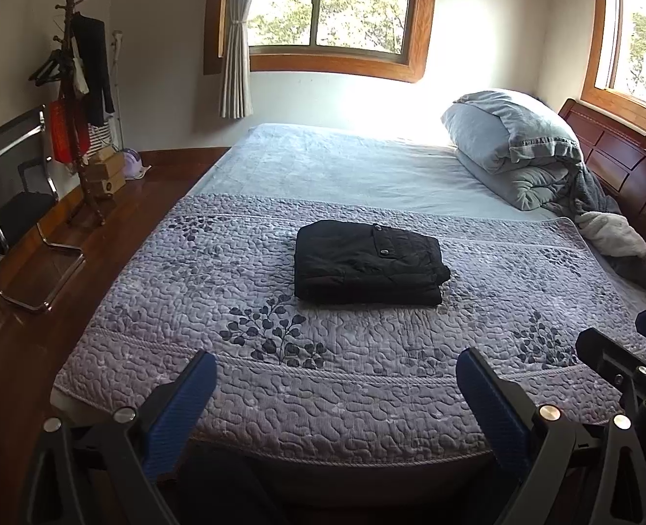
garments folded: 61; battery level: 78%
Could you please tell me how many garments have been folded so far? 61 garments
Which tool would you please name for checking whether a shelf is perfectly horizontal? A spirit level
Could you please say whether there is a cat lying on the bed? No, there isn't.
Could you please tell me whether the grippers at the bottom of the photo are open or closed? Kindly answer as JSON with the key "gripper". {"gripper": "open"}
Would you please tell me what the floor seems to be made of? The floor seems to be made of dark, reddish-brown wood.
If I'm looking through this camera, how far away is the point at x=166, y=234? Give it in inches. 30.2 in.
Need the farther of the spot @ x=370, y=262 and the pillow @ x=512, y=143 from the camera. The pillow.
